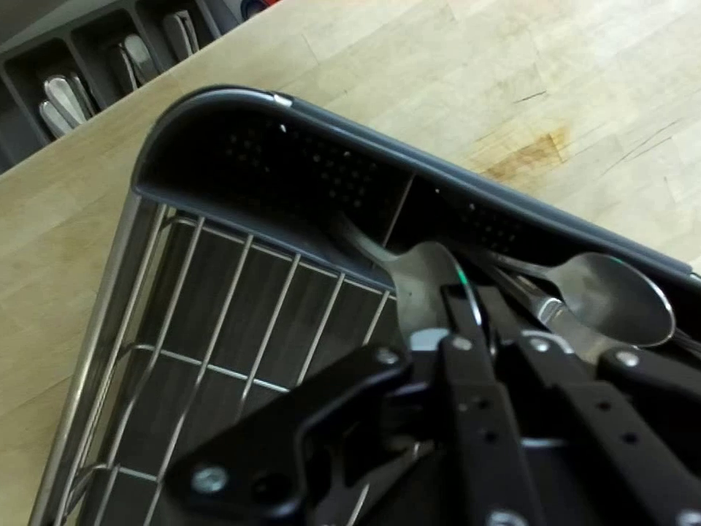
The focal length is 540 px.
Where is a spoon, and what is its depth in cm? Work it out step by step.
Location: (610, 294)
Edge pixels: (570, 311), (601, 254)
Size in pixels = √((601 − 570)² + (311 − 254)²) = 65 px
Physical size ≈ 2.7 cm
Distance from the camera = focal length × physical size ÷ size in pixels = 540 × 2.7 ÷ 65 = 22.4 cm
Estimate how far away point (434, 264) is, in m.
0.18
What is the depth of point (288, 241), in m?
0.22
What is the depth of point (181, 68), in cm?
34.2
